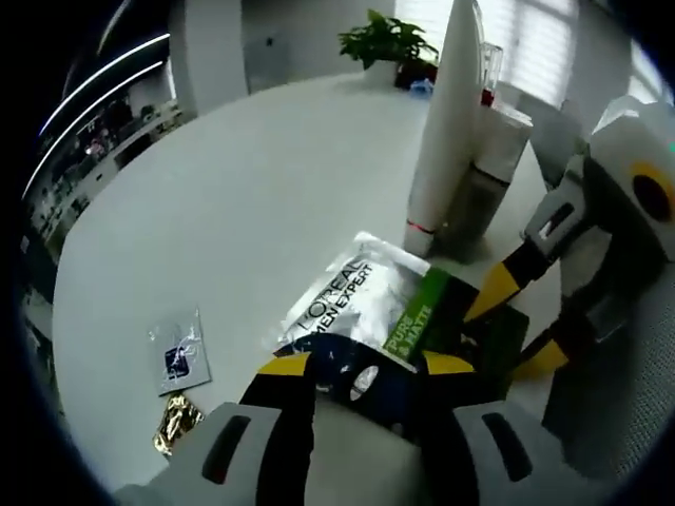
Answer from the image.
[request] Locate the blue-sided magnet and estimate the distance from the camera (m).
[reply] No blue-sided magnet in this image
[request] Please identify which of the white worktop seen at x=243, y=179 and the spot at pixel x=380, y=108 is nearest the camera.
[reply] white worktop seen at x=243, y=179
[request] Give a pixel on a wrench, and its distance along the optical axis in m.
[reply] Not in the image
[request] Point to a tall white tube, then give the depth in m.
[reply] x=443, y=121, 0.087 m
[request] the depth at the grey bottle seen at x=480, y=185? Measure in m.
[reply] 0.115
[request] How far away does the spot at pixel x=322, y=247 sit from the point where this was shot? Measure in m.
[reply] 0.178
